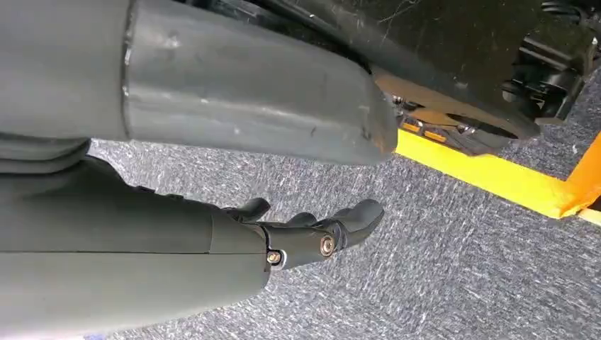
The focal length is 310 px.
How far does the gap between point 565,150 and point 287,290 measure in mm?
603

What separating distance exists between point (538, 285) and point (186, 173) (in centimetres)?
86.7

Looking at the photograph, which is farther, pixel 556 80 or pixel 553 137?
pixel 553 137

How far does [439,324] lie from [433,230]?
0.578ft

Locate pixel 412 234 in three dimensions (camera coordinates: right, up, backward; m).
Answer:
(0.216, -0.121, -0.595)

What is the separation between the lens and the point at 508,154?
1.694ft

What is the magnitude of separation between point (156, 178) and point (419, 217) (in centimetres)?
81.3

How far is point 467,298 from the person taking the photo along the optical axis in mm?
547

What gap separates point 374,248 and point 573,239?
1.049ft

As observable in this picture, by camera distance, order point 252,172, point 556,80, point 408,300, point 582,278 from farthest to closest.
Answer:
point 252,172 → point 408,300 → point 582,278 → point 556,80

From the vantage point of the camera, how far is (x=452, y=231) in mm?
559

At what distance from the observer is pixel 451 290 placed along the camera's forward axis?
0.560 metres

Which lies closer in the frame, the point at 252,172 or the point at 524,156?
the point at 524,156

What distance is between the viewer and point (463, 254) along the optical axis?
21.67 inches

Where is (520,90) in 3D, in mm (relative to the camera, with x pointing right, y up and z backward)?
(121, 45, -167)

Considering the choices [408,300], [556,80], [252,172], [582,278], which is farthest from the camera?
[252,172]

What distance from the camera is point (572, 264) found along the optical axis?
0.476 meters

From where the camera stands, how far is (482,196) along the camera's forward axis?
0.535m

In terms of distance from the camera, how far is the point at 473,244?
1.781 feet

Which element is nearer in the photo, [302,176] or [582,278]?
[582,278]

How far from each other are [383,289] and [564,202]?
1.126 ft

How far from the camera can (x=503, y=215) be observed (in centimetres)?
52.0

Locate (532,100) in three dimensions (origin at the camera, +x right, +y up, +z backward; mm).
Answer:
(130, 40, -170)
